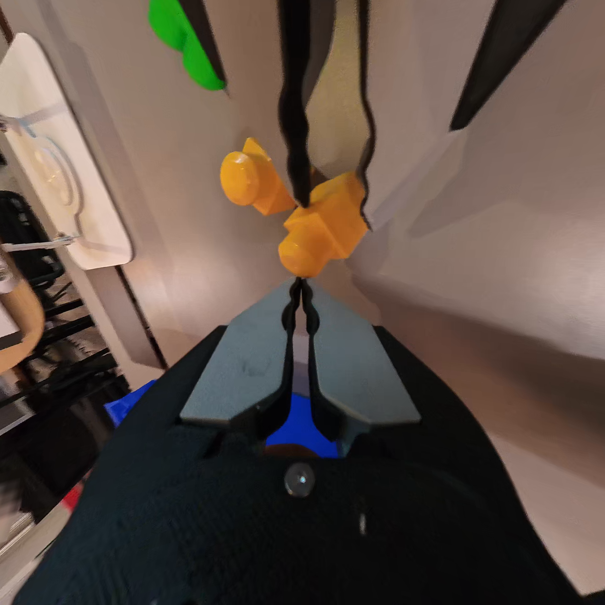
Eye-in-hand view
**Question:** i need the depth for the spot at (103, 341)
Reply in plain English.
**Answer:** The spot at (103, 341) lies at roughly 252.9 centimeters from the camera.

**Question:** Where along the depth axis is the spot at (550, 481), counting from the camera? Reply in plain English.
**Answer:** The spot at (550, 481) is at a depth of 18.7 centimeters.

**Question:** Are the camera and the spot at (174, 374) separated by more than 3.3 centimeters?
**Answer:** yes

